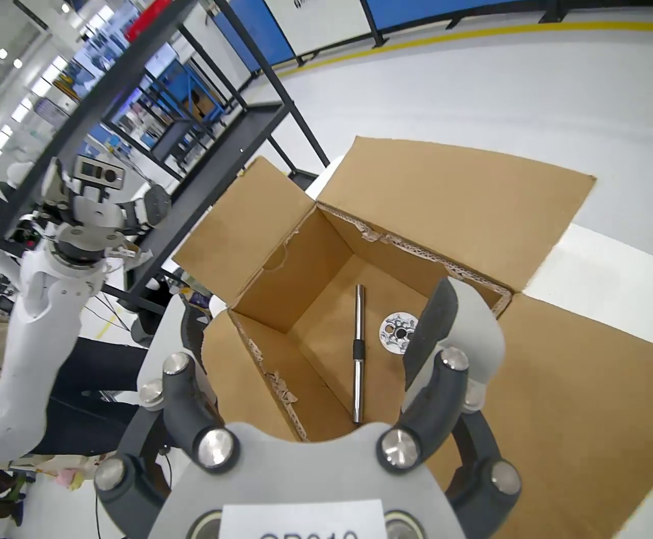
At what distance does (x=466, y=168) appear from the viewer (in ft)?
0.851

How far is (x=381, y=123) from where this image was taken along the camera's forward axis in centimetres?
167.4

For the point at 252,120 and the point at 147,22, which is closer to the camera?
the point at 147,22

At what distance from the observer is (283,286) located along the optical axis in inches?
17.64

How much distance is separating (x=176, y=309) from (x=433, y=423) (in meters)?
0.100

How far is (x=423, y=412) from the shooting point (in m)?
0.065

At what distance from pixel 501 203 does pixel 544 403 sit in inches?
6.58

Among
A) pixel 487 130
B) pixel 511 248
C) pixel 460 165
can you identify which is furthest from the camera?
pixel 487 130

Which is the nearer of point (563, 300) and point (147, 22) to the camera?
point (563, 300)

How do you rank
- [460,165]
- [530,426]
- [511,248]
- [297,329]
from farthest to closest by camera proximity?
1. [297,329]
2. [460,165]
3. [511,248]
4. [530,426]

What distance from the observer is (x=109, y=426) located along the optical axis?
64.8cm

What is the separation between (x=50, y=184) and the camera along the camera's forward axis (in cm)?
25.0

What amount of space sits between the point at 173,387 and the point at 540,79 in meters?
1.948

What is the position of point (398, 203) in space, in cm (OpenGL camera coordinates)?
(9.2, 7.7, -29.5)

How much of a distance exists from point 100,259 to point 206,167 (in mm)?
603

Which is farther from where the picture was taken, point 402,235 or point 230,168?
point 230,168

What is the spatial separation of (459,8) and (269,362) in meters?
2.787

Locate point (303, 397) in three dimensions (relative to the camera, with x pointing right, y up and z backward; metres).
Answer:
(-0.023, -0.164, -0.316)

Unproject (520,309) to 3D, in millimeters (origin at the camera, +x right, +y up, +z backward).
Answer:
(152, -31, -184)

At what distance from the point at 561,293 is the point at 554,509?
27.7cm

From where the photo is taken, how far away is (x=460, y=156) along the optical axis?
26.7 cm

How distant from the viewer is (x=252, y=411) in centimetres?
27.5

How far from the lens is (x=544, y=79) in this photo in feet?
3.842
